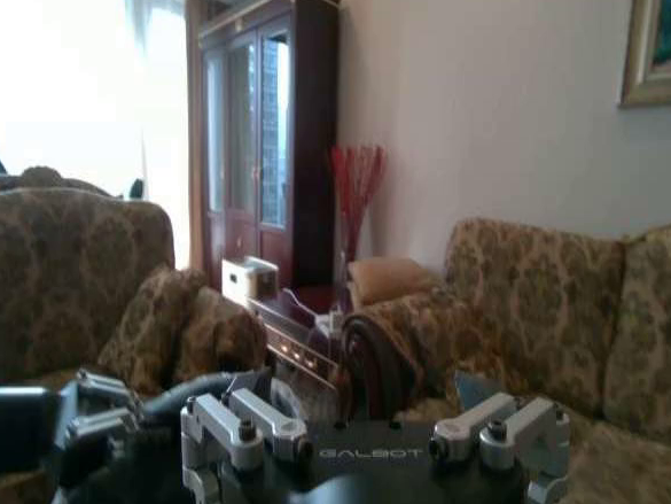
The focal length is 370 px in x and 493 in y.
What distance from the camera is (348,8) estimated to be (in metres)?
2.760

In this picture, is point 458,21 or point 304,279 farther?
point 304,279

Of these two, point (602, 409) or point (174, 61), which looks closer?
point (602, 409)

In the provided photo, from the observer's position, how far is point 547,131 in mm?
1823

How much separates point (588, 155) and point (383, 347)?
1183mm

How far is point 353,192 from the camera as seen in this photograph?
2.576 meters

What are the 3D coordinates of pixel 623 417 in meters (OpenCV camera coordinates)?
(1.053, 0.454, 1.334)

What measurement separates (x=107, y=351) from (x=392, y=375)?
1.189 meters

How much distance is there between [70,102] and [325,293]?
259.9cm

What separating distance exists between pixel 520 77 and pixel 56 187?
7.350 ft

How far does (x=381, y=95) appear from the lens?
2.577 m

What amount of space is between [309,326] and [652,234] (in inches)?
59.14

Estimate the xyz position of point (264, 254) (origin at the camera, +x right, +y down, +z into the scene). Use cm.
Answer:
(-57.0, 1.2, 301.1)

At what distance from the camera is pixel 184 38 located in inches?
143.56

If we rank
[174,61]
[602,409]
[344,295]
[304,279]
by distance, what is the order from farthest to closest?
[174,61], [304,279], [344,295], [602,409]

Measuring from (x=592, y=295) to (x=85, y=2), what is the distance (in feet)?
13.135

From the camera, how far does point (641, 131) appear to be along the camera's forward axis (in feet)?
5.117

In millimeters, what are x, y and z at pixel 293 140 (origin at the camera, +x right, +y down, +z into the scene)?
(-298, -592, 2646)

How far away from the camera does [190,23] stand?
11.984 feet

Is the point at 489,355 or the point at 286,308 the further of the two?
the point at 286,308

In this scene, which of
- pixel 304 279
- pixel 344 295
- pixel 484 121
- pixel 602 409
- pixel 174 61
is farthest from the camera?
pixel 174 61

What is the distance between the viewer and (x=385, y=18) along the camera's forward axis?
2511mm

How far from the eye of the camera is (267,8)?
275.1 centimetres
